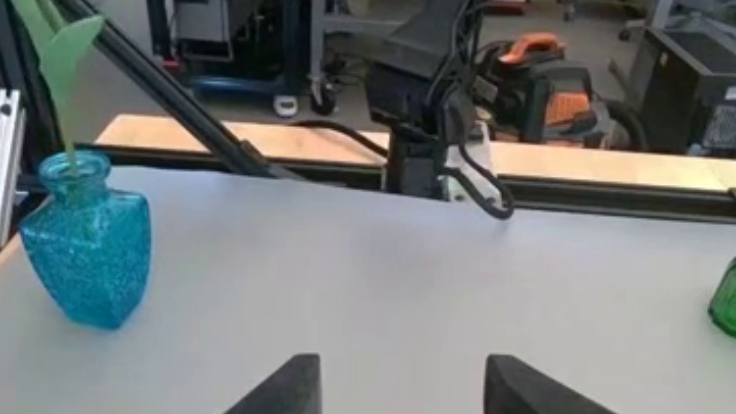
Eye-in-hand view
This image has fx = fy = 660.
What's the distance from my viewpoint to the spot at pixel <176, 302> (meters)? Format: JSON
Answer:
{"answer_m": 0.513}
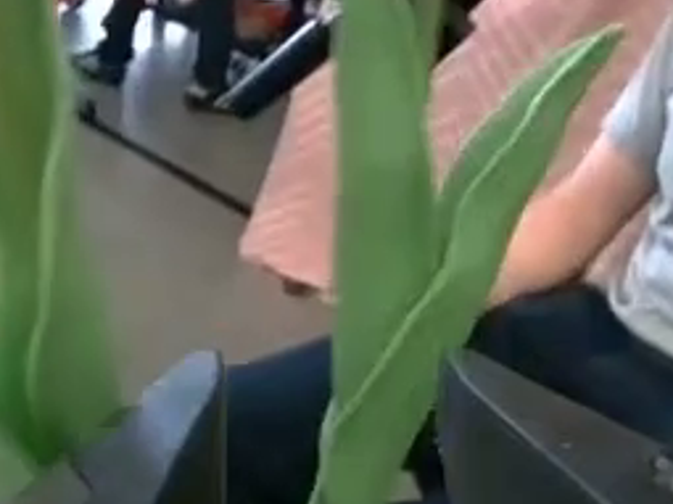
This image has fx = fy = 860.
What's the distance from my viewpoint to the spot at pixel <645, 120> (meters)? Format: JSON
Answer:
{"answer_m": 0.799}
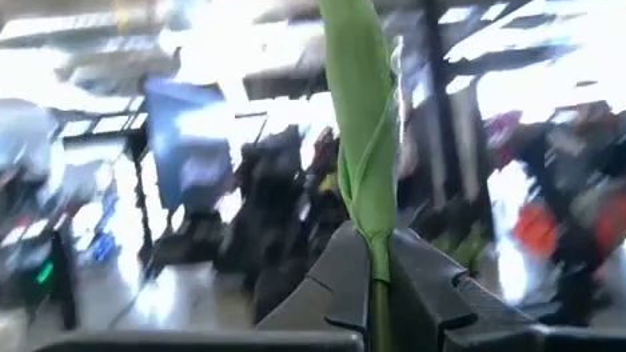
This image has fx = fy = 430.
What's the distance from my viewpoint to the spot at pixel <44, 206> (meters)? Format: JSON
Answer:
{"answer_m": 3.888}
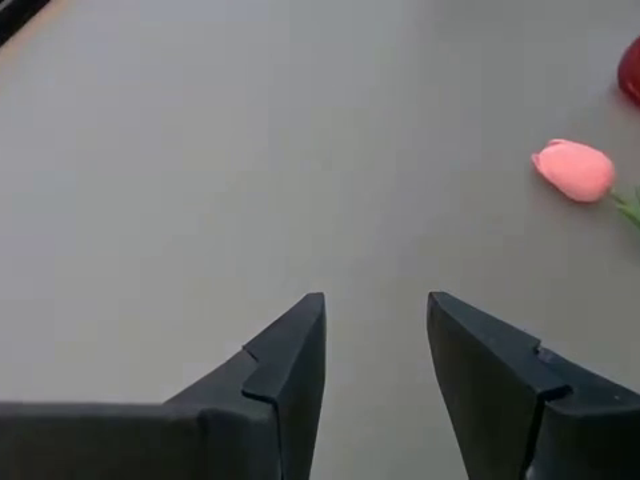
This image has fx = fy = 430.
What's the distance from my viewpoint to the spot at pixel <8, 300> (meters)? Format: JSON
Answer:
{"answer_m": 0.243}
